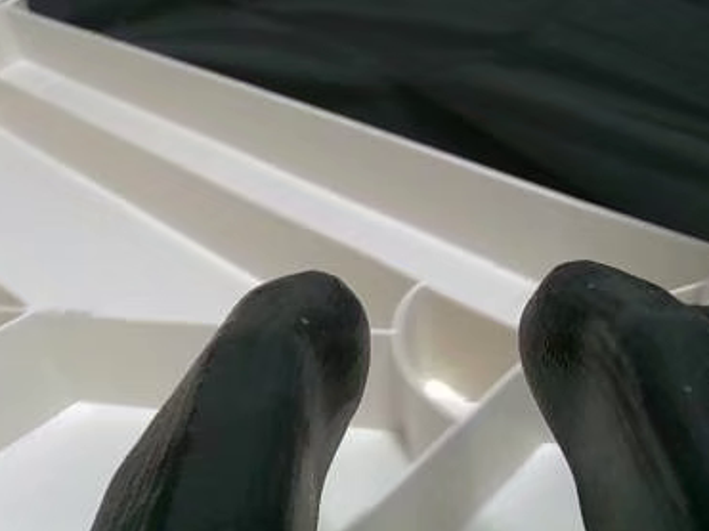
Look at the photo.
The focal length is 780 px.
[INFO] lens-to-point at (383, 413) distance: 7 in
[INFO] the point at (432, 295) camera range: 7 in
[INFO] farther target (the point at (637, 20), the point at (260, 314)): the point at (637, 20)
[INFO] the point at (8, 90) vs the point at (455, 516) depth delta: 6 in
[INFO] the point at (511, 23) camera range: 14 in
